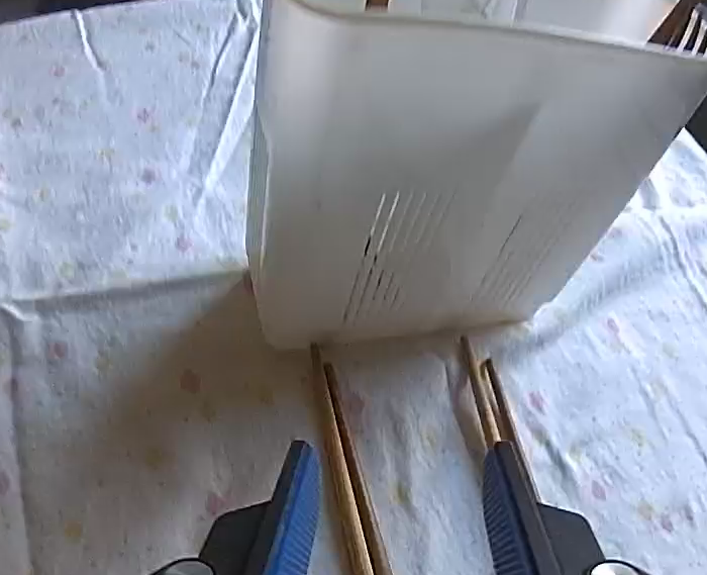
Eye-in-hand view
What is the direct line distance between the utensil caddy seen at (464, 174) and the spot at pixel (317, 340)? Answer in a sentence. The distance separating the utensil caddy seen at (464, 174) and the spot at pixel (317, 340) is roughly 10.2 centimetres.
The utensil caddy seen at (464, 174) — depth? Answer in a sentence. The utensil caddy seen at (464, 174) has a depth from the camera of 18.3 centimetres.
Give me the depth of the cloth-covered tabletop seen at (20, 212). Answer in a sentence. The cloth-covered tabletop seen at (20, 212) sits 27.4 centimetres from the camera.
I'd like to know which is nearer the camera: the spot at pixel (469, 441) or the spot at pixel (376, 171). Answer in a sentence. Between the spot at pixel (469, 441) and the spot at pixel (376, 171), the lens is nearest to the spot at pixel (376, 171).
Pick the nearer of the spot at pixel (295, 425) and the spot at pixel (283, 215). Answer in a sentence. Measured from the camera, the closer of the spot at pixel (295, 425) and the spot at pixel (283, 215) is the spot at pixel (283, 215).
